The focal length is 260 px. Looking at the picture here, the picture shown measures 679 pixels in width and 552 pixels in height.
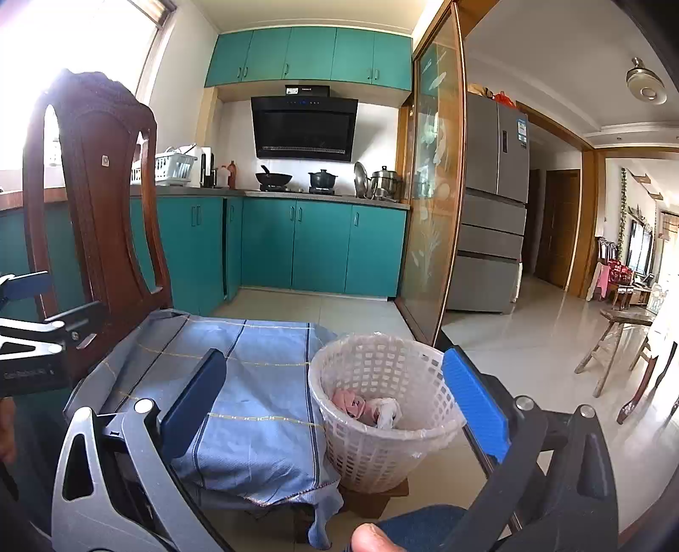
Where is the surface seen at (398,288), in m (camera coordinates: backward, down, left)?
(-2.053, 0.098, -0.504)

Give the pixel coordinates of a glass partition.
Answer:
(432, 211)

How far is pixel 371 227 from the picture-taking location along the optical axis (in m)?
1.920

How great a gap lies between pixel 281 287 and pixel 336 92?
1.783 m

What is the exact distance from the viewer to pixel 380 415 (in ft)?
1.470

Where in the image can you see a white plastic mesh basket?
[382,408]

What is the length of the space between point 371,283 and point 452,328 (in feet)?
2.344

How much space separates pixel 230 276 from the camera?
1744 mm

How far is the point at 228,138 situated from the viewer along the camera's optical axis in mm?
2163

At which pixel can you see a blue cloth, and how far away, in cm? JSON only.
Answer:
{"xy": [251, 390], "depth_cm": 39.4}

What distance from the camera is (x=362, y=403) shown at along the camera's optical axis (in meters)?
0.477

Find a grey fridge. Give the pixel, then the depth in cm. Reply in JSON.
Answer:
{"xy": [492, 204], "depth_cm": 169.8}

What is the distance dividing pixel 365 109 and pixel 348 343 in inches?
94.71

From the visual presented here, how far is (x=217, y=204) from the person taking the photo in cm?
141.3

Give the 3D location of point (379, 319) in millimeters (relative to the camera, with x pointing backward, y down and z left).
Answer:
(-1768, 298, -302)

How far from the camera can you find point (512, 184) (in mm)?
1650

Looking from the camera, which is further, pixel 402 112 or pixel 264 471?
pixel 402 112

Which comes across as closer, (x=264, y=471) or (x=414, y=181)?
(x=264, y=471)

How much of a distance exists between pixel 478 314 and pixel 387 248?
97.3 centimetres

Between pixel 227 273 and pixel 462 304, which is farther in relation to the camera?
pixel 462 304

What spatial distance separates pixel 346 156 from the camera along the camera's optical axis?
2181 mm
